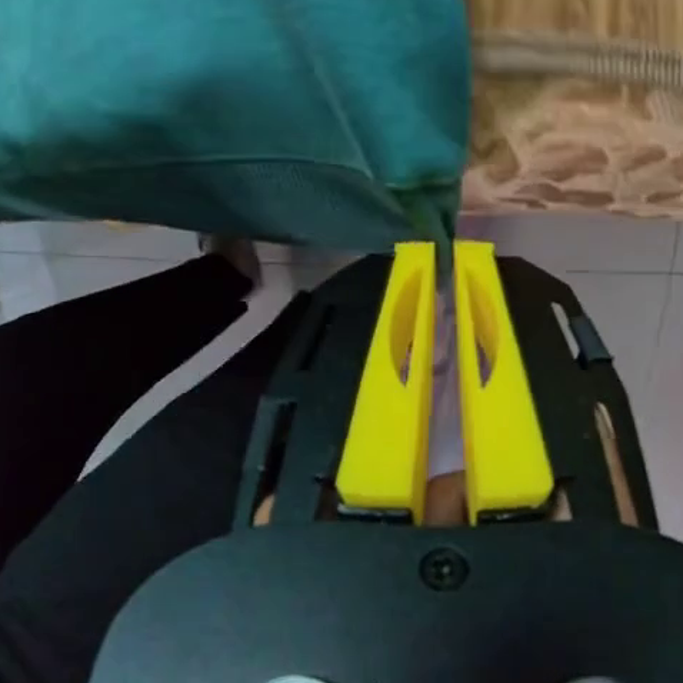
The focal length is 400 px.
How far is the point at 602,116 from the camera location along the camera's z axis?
0.362ft

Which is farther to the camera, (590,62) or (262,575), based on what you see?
(590,62)

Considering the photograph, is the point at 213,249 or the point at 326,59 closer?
the point at 326,59

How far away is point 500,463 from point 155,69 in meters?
0.183

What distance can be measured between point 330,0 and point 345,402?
4.92 inches

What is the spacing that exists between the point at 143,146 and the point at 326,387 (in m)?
0.158

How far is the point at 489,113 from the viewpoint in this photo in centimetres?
12.7

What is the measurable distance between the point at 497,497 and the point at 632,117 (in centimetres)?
14.5

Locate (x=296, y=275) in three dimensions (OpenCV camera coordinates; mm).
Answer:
(-91, -128, 790)

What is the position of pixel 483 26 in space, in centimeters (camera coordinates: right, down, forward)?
(4.2, -10.6, 10.0)

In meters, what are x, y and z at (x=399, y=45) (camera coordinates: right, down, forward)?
(0.014, -0.095, 0.105)

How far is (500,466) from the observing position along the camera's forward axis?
2.50 inches

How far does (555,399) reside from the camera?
0.225ft

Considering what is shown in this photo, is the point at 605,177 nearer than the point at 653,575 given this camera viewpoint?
No

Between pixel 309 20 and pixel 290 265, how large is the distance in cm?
68.3

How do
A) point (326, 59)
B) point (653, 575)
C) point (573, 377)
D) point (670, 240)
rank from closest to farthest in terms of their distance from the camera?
point (653, 575) < point (573, 377) < point (326, 59) < point (670, 240)

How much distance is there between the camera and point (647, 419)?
72.1 centimetres

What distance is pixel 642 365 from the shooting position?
2.193 feet

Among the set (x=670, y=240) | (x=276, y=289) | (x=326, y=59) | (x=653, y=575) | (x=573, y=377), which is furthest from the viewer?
(x=276, y=289)

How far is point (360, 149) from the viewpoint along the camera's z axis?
0.427ft

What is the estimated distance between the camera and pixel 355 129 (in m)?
0.126

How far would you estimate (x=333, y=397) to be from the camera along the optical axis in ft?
0.264
